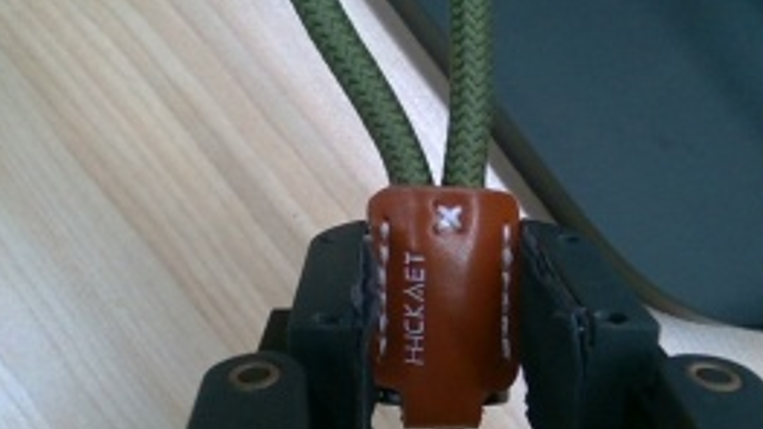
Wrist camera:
Set the gripper width for the orange tag @ (x=445, y=230): how wide is it, in cm? Just the number.

1.9

How long is the orange tag @ (x=445, y=230) please, in cm? Just the number.

3.2

How far off is the dark oval tray @ (x=752, y=94) from whoever took this picture, in cm? Just the number.

23.6

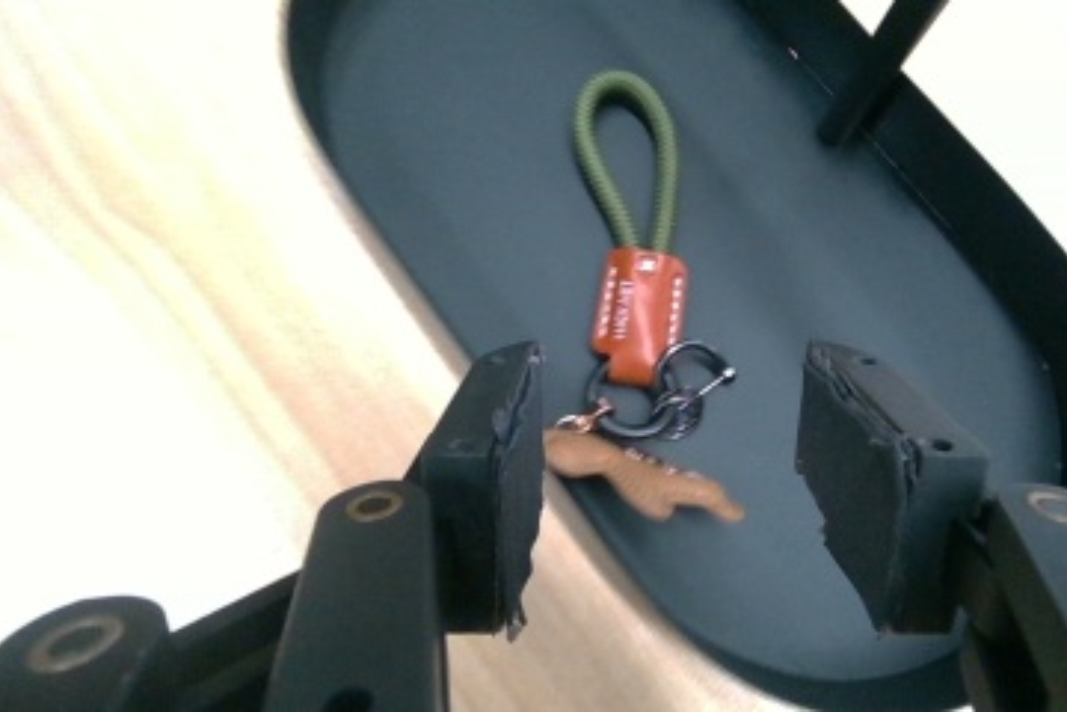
How far off is the orange tag @ (x=638, y=321) from whoever took this picture, in cm? Just the number.

19.4

